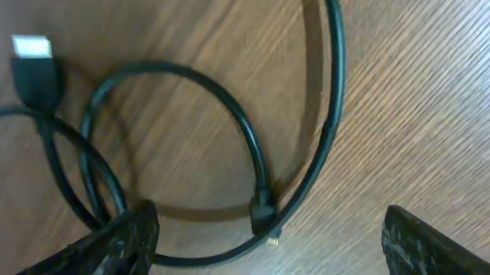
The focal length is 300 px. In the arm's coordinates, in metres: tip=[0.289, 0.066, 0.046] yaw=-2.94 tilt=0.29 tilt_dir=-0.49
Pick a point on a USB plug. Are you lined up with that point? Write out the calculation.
USB plug: pixel (32, 60)
Spot straight below the gripper: (299, 150)
Offset right in the image ~ -0.141 m
Offset up in the image ~ 0.044 m
Image right, in the arm's axes = (cos(yaw), sin(yaw)) = (cos(-2.94), sin(-2.94)) = (-0.980, -0.200)
Image up, in the arm's axes = (-sin(yaw), cos(yaw)) = (0.200, -0.980)
Move = offset right * image right + offset up * image up = -0.141 * (-0.980, -0.200) + 0.044 * (0.200, -0.980) = (0.147, -0.015) m
Goal = tip + move = (0.289, 0.066) + (0.147, -0.015) = (0.436, 0.051) m
Distance to move = sqrt(0.147**2 + (-0.015)**2) = 0.148 m
Lined up (within 0.02 m)? 0.148 >= 0.02, so no
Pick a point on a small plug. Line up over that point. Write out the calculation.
Small plug: pixel (262, 216)
Spot straight below the gripper: (299, 150)
Offset right in the image ~ -0.018 m
Offset up in the image ~ -0.036 m
Image right, in the arm's axes = (cos(yaw), sin(yaw)) = (cos(-2.94), sin(-2.94)) = (-0.980, -0.200)
Image up, in the arm's axes = (-sin(yaw), cos(yaw)) = (0.200, -0.980)
Move = offset right * image right + offset up * image up = -0.018 * (-0.980, -0.200) + (-0.036) * (0.200, -0.980) = (0.010, 0.039) m
Goal = tip + move = (0.289, 0.066) + (0.010, 0.039) = (0.299, 0.105) m
Distance to move = sqrt(0.010**2 + 0.039**2) = 0.040 m
Already lined up (within 0.02 m)? 0.040 >= 0.02, so no
